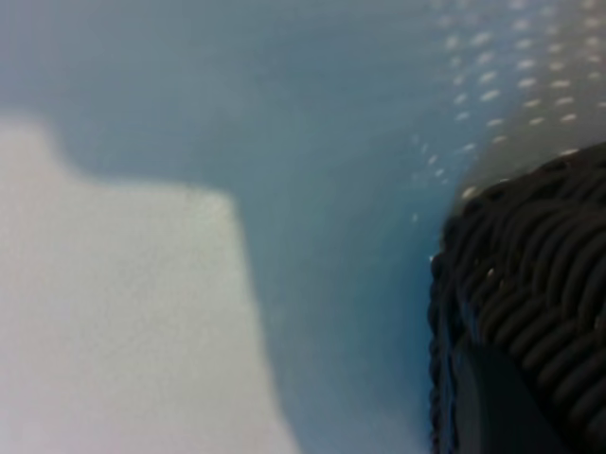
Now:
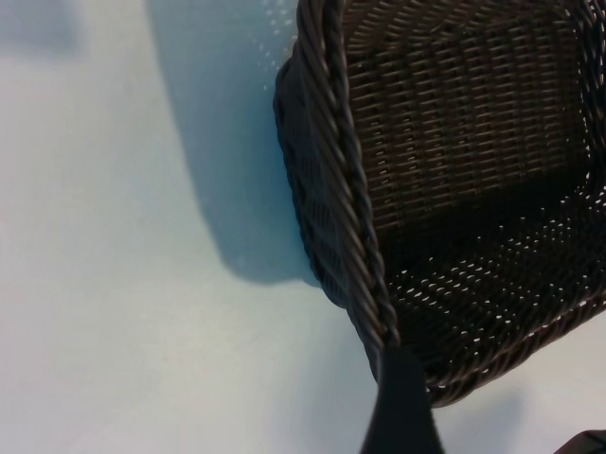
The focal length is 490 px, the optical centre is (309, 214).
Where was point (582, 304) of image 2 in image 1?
out of view
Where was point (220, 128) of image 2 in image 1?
[319, 274]
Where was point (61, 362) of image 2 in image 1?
out of view
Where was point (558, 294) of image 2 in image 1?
out of view
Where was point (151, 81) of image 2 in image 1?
[212, 213]
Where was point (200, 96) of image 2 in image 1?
[295, 231]
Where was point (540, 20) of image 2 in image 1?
out of view
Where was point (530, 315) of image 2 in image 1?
out of view
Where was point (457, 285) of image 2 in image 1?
out of view
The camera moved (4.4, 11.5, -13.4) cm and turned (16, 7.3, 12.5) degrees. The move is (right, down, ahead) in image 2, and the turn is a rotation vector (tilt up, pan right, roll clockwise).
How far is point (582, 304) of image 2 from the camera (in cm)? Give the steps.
Match in image 1: out of view, so can't triangulate
Depth by eye ~ 30.2 cm
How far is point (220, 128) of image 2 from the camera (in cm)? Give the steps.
Match in image 1: (319, 274)
Lens distortion: small
Without the rotation = (319, 274) rotated by (-16, -7.3, -12.5) degrees = (284, 424)
Parallax in y = 424 - 128 = 296 px
Pixels from centre = 424 - 214 = 210 px
Depth = (focal length * move down - pixels from centre * move ahead) / parallax = (490 * 11.5 - 210 * (-13.4)) / 296 = (5635 - (-2814)) / 296 = 8449 / 296 = 28.5 cm
